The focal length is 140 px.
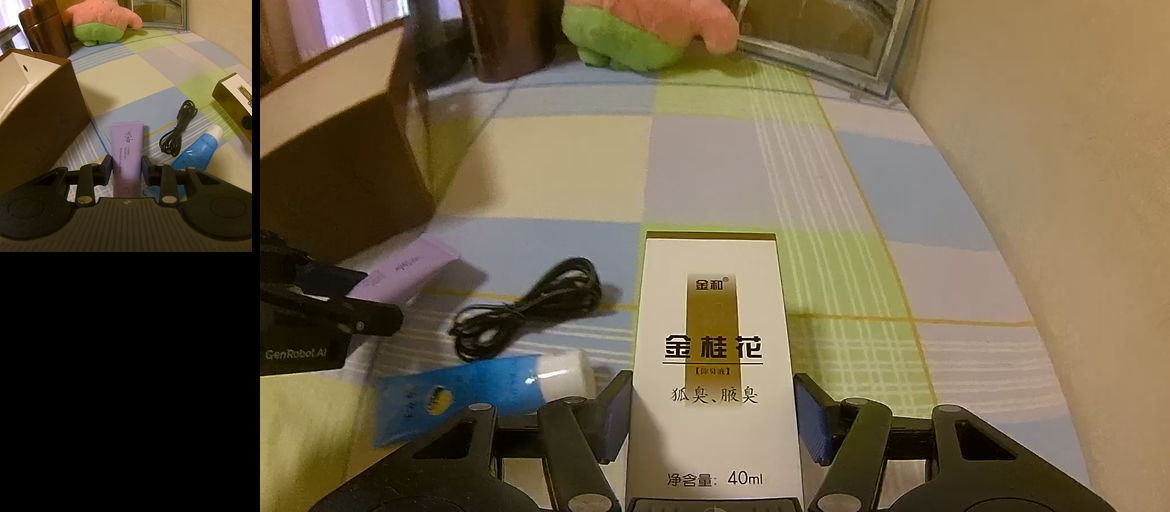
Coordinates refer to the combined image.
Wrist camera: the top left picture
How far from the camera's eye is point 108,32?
33.2 centimetres

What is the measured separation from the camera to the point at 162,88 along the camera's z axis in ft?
0.871

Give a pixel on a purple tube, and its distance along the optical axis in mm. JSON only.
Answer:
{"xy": [127, 143], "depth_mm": 158}

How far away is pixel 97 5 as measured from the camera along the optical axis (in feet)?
0.903

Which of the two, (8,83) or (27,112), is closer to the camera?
(27,112)

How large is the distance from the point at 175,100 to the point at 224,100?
9.0cm

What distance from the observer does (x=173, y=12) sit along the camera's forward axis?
37.3cm

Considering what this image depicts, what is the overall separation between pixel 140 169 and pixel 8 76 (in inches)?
13.93

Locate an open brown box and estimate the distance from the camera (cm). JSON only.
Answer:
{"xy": [34, 120], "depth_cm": 13.2}

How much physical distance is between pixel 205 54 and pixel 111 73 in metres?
0.280

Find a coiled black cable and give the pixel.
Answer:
(180, 129)

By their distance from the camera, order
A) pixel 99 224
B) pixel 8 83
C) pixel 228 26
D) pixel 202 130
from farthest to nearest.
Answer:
1. pixel 228 26
2. pixel 8 83
3. pixel 202 130
4. pixel 99 224

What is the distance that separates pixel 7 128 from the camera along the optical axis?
0.104 meters

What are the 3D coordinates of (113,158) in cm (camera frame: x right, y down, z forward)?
(-1.3, 3.4, 14.9)

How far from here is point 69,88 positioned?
0.523 ft

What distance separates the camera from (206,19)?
33.9 centimetres

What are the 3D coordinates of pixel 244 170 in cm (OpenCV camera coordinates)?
(18.8, 7.3, 16.4)

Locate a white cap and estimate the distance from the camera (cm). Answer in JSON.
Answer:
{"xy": [215, 131], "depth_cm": 17.7}

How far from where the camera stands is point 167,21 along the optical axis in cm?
40.3

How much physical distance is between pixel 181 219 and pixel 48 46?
423 millimetres

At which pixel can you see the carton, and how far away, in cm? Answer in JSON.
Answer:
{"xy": [245, 108], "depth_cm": 14.6}
